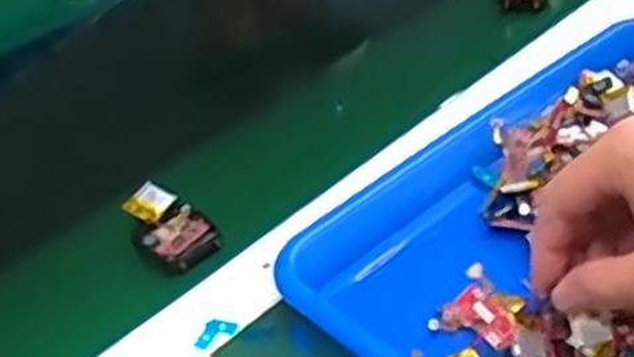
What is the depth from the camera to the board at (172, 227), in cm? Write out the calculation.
Edges: (127, 198), (205, 260)
Actual size across the view ≈ 5.4 cm
Apparent size = √((205 - 127)² + (260 - 198)²) = 100 px
Focal length ≈ 930 px
Distance = focal length · actual size / apparent size = 930 · 5.4 / 100 = 50.2 cm
